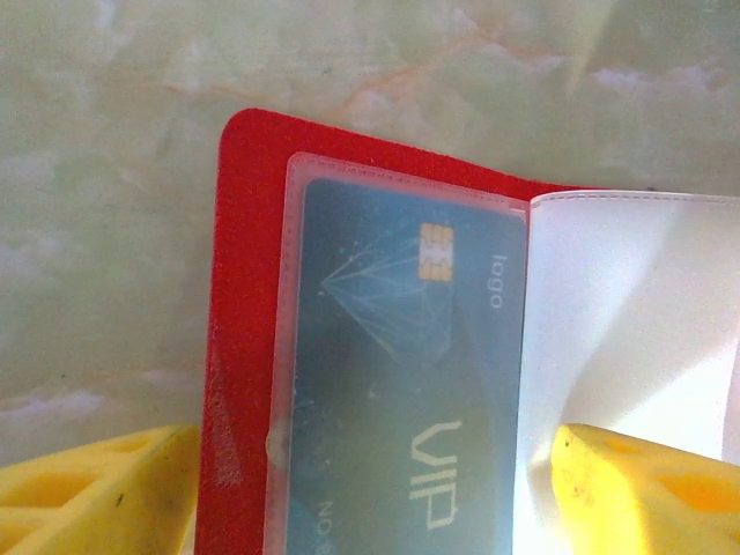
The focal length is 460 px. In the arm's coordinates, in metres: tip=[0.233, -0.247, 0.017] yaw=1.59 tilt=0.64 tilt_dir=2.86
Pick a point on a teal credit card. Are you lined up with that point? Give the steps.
Teal credit card: at (412, 289)
Spot straight below the gripper: (375, 419)
Gap right in the image ≈ 0.005 m
Gap up in the image ≈ 0.027 m
Image right, in the arm's axes = (cos(yaw), sin(yaw)) = (cos(1.59), sin(1.59)) = (-0.019, 1.000)
Image up, in the arm's axes = (-sin(yaw), cos(yaw)) = (-1.000, -0.019)
Move = gap right * image right + gap up * image up = 0.005 * (-0.019, 1.000) + 0.027 * (-1.000, -0.019) = (-0.027, 0.004) m
Goal = tip + move = (0.233, -0.247) + (-0.027, 0.004) = (0.206, -0.243) m
Distance to move = sqrt((-0.027)^2 + 0.004^2) = 0.027 m
Lined up (within 0.02 m)? 0.027 >= 0.02, so no
